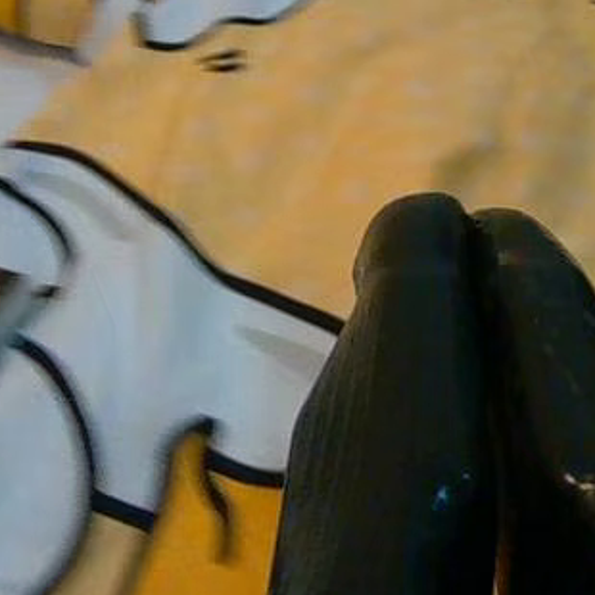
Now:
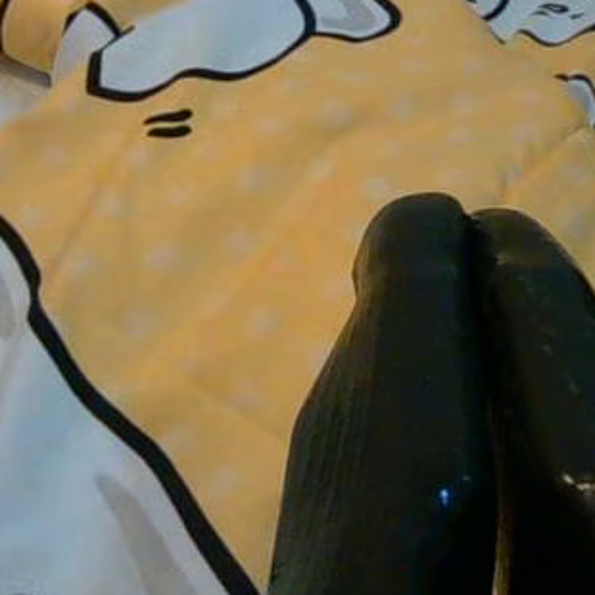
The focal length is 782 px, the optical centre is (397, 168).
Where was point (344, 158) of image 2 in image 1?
[382, 70]
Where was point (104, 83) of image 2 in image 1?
[152, 37]
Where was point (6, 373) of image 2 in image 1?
[142, 263]
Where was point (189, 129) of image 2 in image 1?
[240, 64]
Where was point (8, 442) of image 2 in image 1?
[164, 308]
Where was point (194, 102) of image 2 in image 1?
[239, 43]
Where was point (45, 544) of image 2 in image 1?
[220, 371]
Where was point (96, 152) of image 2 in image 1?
[162, 92]
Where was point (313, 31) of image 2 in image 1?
out of view
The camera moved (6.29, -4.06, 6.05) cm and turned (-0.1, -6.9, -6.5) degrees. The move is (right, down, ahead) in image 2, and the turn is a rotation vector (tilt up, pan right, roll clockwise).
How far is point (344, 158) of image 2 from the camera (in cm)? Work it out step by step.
In image 1: (382, 70)
Lens distortion: small
With the camera's turn undone = (382, 70) rotated by (0.1, 6.9, 6.5) degrees = (488, 72)
Shift in x = 488 - 344 = 144 px
Pixels from centre = 488 - 397 = 91 px
Depth = (focal length × move right - pixels from centre × move ahead) / shift = (782 × 6.29 - 91 × 6.05) / 144 = (4918.78 - 550.55) / 144 = 4368.23 / 144 = 30.3 cm
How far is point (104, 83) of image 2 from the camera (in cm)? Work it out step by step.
In image 1: (152, 37)
Lens distortion: small
With the camera's turn undone = (152, 37) rotated by (0.1, 6.9, 6.5) degrees = (268, 18)
Shift in x = 268 - 104 = 164 px
Pixels from centre = 268 - 397 = -129 px
Depth = (focal length × move right - pixels from centre × move ahead) / shift = (782 × 6.29 - (-129) × 6.05) / 164 = (4918.78 - (-780.45)) / 164 = 5699.23 / 164 = 34.8 cm
